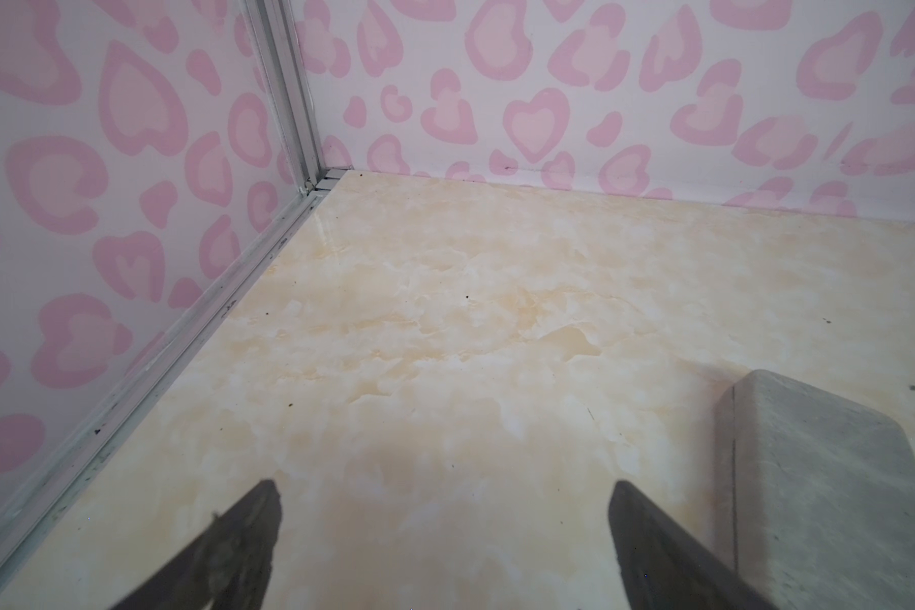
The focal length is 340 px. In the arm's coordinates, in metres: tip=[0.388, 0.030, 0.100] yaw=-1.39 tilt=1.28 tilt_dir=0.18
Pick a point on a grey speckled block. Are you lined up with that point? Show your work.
Grey speckled block: pixel (825, 513)
Spot straight below the gripper: (437, 579)
Error right in the image: about 0.163 m
Error up in the image: about 0.013 m
Image right, in the arm's axes = (cos(yaw), sin(yaw)) = (cos(-1.39), sin(-1.39)) = (0.180, -0.984)
Image up, in the arm's axes = (-sin(yaw), cos(yaw)) = (0.984, 0.180)
Move = error right * image right + error up * image up = 0.163 * (0.180, -0.984) + 0.013 * (0.984, 0.180) = (0.042, -0.158) m
Goal = tip + move = (0.388, 0.030) + (0.042, -0.158) = (0.430, -0.128) m
Length of the move = sqrt(0.042^2 + (-0.158)^2) = 0.163 m
Lined up (within 0.02 m)? 0.163 >= 0.02, so no
